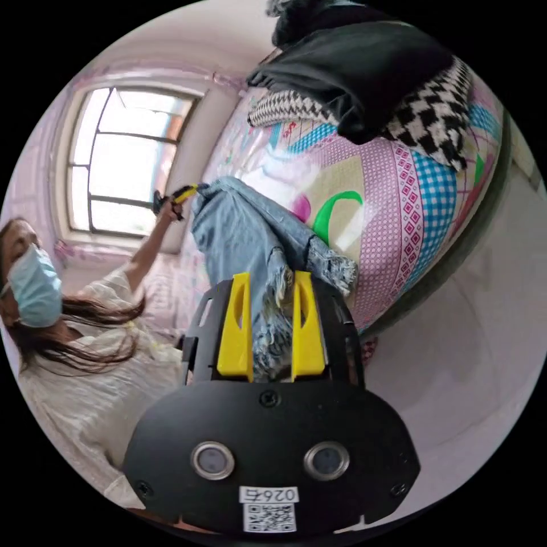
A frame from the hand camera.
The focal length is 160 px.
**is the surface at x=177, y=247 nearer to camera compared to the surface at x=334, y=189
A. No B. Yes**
A

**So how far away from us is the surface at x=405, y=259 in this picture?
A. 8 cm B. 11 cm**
B

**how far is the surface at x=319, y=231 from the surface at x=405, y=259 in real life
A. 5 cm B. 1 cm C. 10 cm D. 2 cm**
C

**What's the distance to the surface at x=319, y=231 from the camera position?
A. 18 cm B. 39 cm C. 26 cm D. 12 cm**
A

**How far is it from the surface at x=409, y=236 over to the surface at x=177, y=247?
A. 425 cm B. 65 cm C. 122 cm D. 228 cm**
D

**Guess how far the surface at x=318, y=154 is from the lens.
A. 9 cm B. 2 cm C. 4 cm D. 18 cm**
D

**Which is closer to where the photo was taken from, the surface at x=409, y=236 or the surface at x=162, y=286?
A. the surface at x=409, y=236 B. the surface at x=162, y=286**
A

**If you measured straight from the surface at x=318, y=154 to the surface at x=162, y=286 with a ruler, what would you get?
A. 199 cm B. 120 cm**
A

